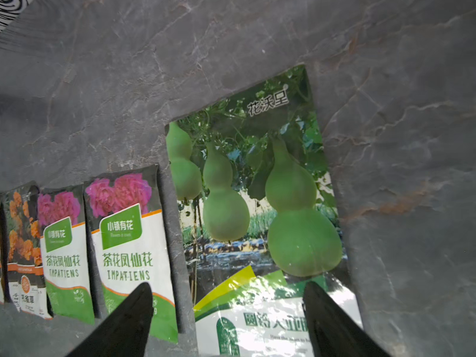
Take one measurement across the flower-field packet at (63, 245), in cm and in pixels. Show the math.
Real size ~ 14.9 cm
Edge pixels: (58, 189), (70, 316)
Size in pixels = sqrt((70 - 58)**2 + (316 - 189)**2) = 128 px
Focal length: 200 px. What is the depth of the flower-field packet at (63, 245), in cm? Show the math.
Distance from the camera = focal length * real size / size in pixels = 200 * 14.9 / 128 = 23.3 cm
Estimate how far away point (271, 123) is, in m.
0.134
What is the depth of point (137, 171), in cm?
18.9
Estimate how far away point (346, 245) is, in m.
0.120
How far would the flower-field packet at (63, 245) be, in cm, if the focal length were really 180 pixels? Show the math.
Distance from the camera = focal length * real size / size in pixels = 180 * 14.9 / 128 = 21.0 cm
